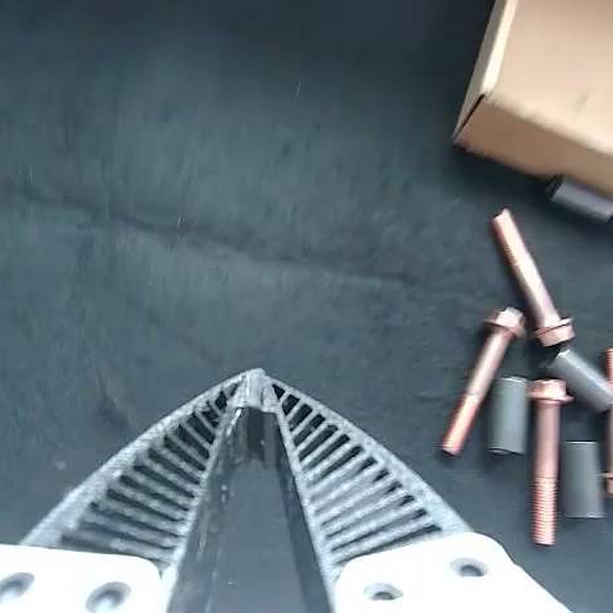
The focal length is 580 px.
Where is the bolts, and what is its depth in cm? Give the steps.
Pixel: (543, 460)
Edges: (549, 379), (554, 540)
Span in the image = √((554 - 549)² + (540 - 379)²) = 161 px
Actual span ≈ 7.0 cm
Depth = focal length · actual span / span in the image = 580 · 7.0 / 161 = 25.2 cm
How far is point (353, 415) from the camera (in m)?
0.25
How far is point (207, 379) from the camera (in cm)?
24.8
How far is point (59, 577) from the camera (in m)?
0.07
